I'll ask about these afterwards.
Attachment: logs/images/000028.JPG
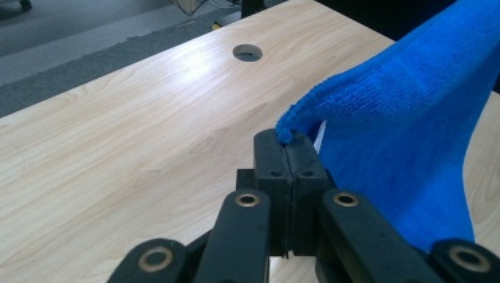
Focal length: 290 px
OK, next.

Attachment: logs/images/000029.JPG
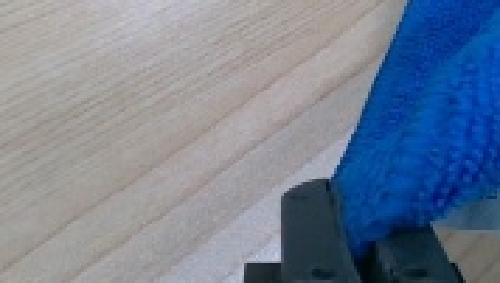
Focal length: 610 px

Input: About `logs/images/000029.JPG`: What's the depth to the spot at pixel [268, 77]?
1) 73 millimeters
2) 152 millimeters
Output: 2) 152 millimeters
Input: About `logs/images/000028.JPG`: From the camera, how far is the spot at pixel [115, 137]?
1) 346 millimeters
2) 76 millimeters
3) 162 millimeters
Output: 1) 346 millimeters
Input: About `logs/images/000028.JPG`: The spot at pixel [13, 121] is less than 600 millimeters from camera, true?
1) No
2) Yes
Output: 2) Yes
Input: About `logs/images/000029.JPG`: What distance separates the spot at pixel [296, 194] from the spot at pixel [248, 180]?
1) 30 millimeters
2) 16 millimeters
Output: 1) 30 millimeters
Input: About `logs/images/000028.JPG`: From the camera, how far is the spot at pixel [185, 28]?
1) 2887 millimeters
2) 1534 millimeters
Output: 2) 1534 millimeters
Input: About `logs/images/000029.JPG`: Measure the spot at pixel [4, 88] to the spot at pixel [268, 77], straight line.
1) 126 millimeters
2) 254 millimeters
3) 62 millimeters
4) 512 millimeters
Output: 3) 62 millimeters
